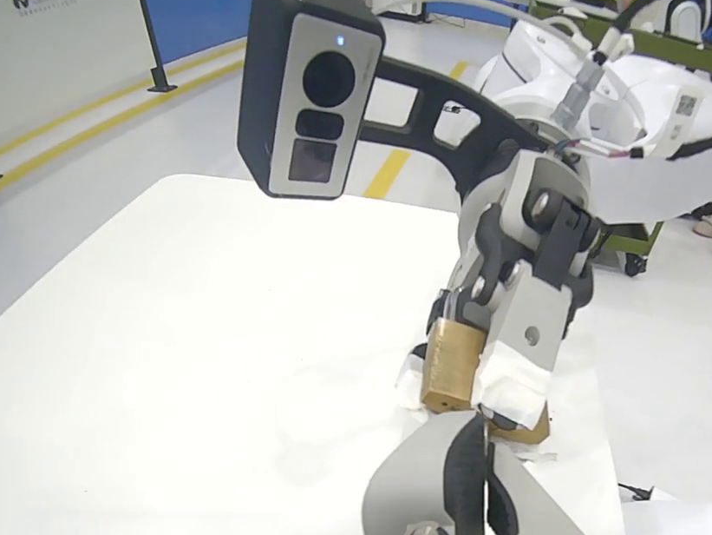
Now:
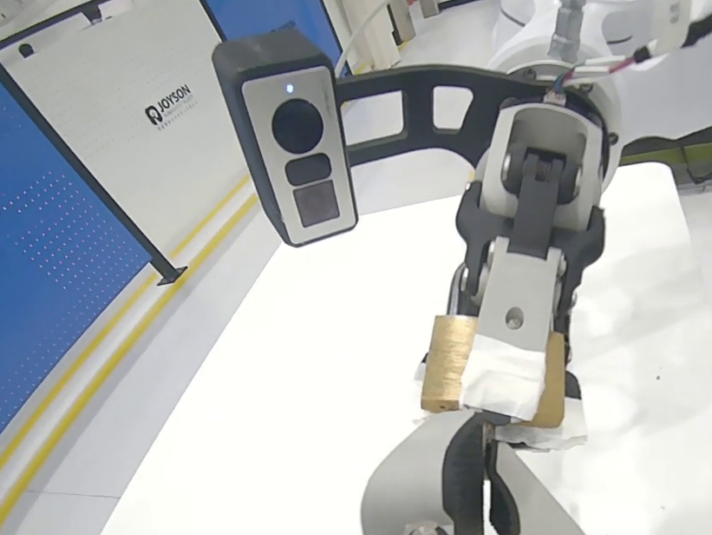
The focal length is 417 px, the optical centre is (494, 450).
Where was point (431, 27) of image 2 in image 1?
hidden
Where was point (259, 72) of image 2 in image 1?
[317, 11]
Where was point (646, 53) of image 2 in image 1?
[640, 152]
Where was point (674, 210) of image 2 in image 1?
hidden
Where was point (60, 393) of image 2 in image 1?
out of view
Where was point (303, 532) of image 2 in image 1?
[146, 523]
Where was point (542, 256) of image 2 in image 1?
[557, 288]
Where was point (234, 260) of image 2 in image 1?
[67, 183]
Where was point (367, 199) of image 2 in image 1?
hidden
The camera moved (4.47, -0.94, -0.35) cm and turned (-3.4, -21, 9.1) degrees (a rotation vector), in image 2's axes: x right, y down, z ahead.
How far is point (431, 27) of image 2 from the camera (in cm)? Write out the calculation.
In image 1: hidden, so can't triangulate
Depth ≈ 395.7 cm
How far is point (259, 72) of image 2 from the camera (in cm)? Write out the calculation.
In image 1: (317, 11)
Lens distortion: too large to triangulate
Depth ≈ 12.2 cm
